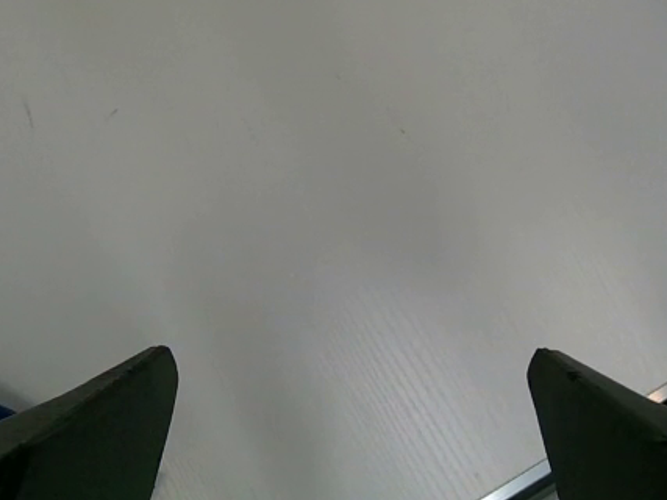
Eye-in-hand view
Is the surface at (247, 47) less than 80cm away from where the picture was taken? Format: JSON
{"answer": true}

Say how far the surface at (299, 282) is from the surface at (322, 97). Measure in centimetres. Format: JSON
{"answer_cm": 11.5}

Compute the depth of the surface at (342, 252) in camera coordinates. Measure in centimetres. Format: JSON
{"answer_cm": 35.9}

